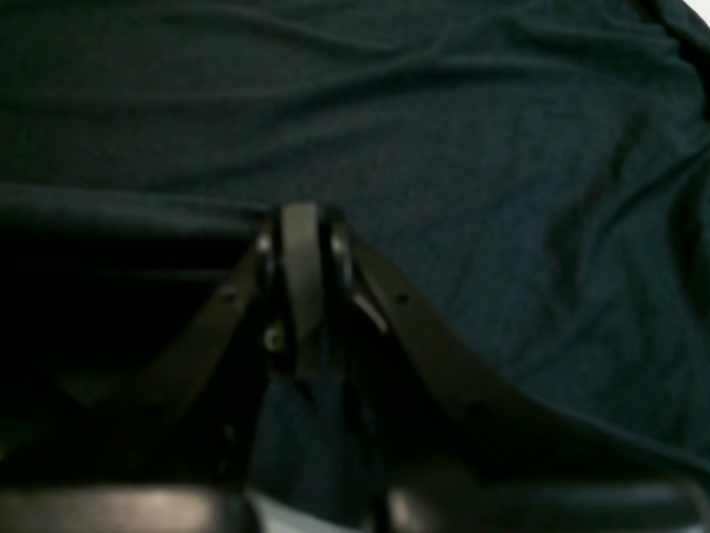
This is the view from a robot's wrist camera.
Input: the depth at pixel (666,48) in millimetres? A rough figure will do.
Output: 257 mm or so.
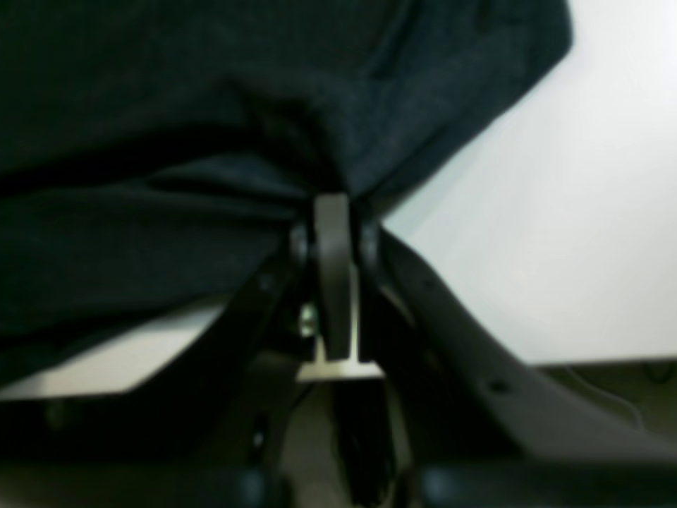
Input: the depth at pixel (459,104) in millimetres? A rough figure will do.
Output: 123 mm or so.
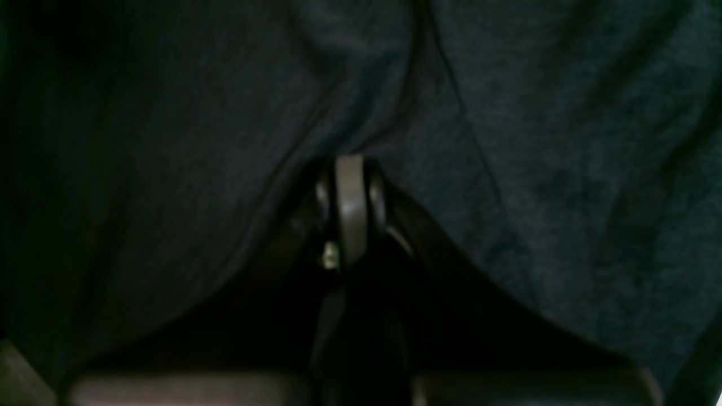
Input: the depth at pixel (13,147) in millimetres? A rough figure will do.
Output: 152 mm or so.
